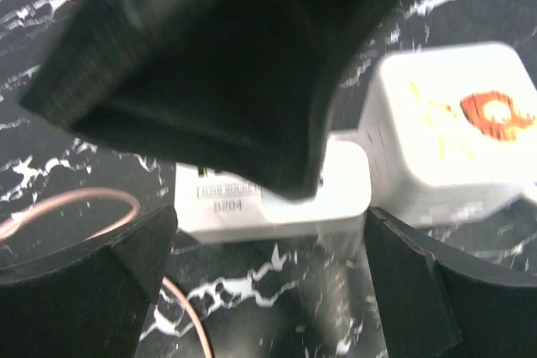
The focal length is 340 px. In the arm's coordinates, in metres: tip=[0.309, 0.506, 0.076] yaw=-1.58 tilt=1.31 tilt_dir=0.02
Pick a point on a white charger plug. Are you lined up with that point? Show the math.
White charger plug: at (228, 210)
Spot straight below the gripper: (267, 214)
Error right in the picture: about -0.023 m
Error up in the picture: about 0.011 m
Picture right, in the arm's axes = (cos(yaw), sin(yaw)) = (cos(-1.58), sin(-1.58)) = (-0.009, -1.000)
Picture up, in the arm's axes = (-sin(yaw), cos(yaw)) = (1.000, -0.009)
Move = error right * picture right + error up * picture up = -0.023 * (-0.009, -1.000) + 0.011 * (1.000, -0.009) = (0.011, 0.023) m
Target = tip + move = (0.309, 0.506) + (0.011, 0.023) = (0.320, 0.529) m
Distance to move = sqrt(0.011^2 + 0.023^2) = 0.025 m
Lined up (within 0.02 m)? 0.025 >= 0.02, so no
